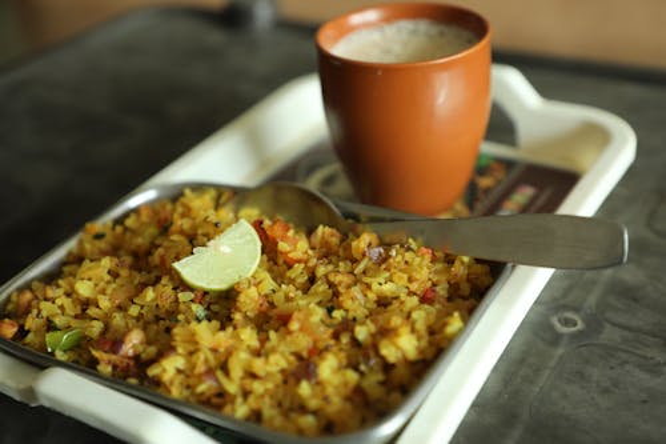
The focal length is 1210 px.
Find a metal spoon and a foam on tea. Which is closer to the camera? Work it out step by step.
Metal spoon: at (457, 234), depth ≈ 46.3 cm
Foam on tea: at (405, 42), depth ≈ 53.4 cm
Compare the depths: 46.3 < 53.4
Answer: metal spoon
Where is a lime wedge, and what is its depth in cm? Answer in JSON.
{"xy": [223, 259], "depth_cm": 46.6}
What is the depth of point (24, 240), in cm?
57.0
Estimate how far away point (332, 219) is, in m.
0.493
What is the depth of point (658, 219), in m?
0.533
